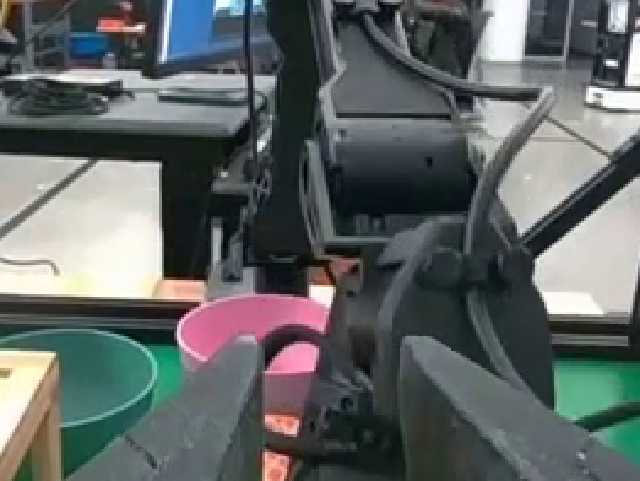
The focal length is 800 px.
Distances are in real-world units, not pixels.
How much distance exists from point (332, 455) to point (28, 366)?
0.16 m

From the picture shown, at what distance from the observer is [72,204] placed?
3.85 m

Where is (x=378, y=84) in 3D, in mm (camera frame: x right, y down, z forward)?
(27, -75, 385)

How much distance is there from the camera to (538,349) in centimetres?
28.1

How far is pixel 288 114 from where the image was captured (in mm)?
622

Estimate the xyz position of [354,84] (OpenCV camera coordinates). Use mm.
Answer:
(16, -74, 381)

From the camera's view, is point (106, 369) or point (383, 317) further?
point (106, 369)

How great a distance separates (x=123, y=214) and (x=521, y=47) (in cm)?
274.8

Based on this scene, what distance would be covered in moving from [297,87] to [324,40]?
191 millimetres

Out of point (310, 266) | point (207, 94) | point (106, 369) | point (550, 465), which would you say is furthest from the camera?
point (207, 94)

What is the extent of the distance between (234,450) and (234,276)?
817mm

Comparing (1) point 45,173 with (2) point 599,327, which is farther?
(1) point 45,173

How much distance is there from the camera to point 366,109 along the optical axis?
1.201 ft

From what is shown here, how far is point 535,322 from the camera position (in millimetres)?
284

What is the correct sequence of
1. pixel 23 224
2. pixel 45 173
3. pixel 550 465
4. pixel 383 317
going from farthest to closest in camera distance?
pixel 45 173 → pixel 23 224 → pixel 383 317 → pixel 550 465

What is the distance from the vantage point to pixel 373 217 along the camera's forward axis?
1.119ft

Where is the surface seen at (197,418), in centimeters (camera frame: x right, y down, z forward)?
(-1.2, 1.8, 7.8)

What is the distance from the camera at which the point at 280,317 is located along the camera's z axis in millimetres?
725

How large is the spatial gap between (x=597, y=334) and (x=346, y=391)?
578 millimetres

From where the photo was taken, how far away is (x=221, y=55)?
118.8 centimetres

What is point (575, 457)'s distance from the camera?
73 millimetres

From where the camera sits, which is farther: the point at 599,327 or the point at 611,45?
the point at 611,45
